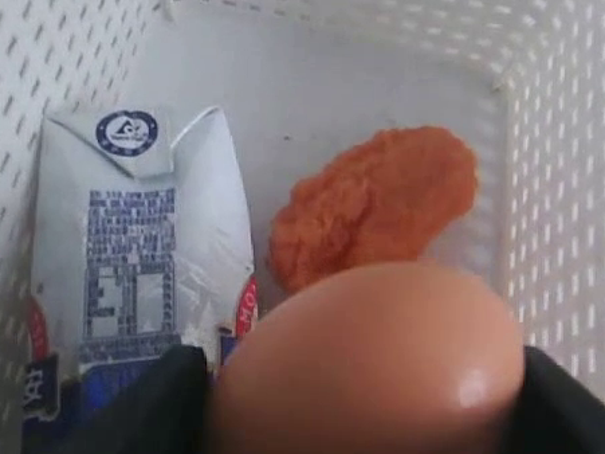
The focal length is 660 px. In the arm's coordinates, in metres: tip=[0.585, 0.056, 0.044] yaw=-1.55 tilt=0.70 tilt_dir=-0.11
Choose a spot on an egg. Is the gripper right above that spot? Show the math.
Egg: at (366, 406)
Going straight down, the gripper lands at: (359, 395)
Gap right in the image: about -0.004 m
Gap up in the image: about -0.003 m
Image right, in the arm's axes = (cos(yaw), sin(yaw)) = (cos(-1.55), sin(-1.55)) = (0.021, -1.000)
Image up, in the arm's axes = (-sin(yaw), cos(yaw)) = (1.000, 0.021)
Move = gap right * image right + gap up * image up = -0.004 * (0.021, -1.000) + (-0.003) * (1.000, 0.021) = (-0.003, 0.004) m
Goal = tip + move = (0.585, 0.056) + (-0.003, 0.004) = (0.582, 0.060) m
Length of the move = sqrt((-0.003)^2 + 0.004^2) = 0.005 m
Lined up (within 0.02 m)? 0.005 < 0.02, so yes
